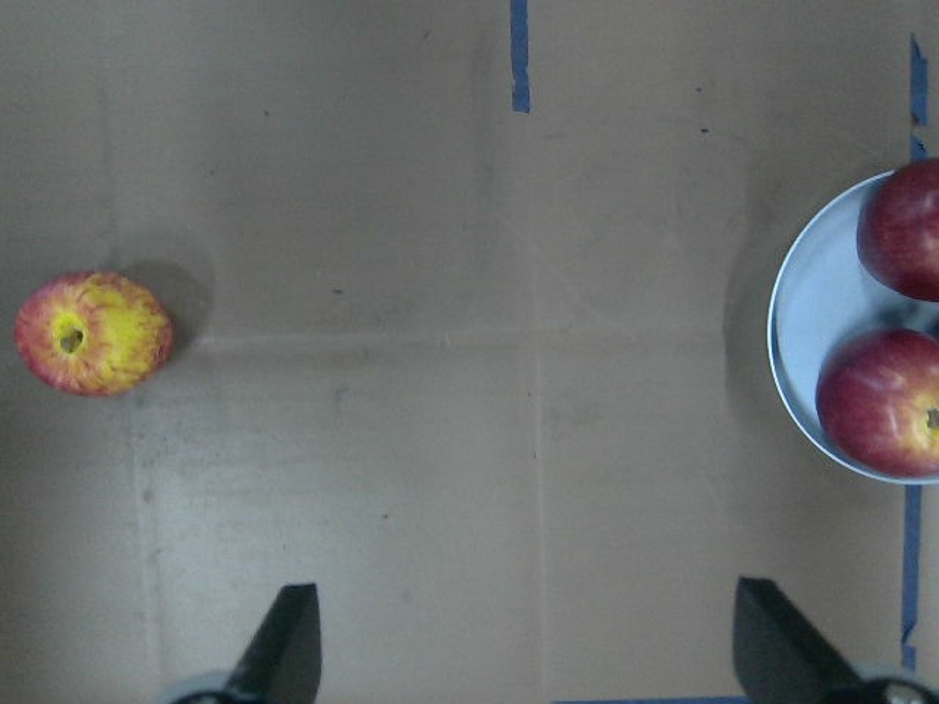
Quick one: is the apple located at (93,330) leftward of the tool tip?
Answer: yes
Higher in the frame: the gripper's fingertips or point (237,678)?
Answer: the gripper's fingertips
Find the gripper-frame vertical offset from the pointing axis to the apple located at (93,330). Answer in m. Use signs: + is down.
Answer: -0.050
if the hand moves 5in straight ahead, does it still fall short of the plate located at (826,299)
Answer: yes
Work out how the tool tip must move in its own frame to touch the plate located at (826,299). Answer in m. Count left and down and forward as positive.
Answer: (-0.197, -0.064, 0.256)
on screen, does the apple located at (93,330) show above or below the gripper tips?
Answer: above
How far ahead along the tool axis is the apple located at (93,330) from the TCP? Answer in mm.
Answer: 196
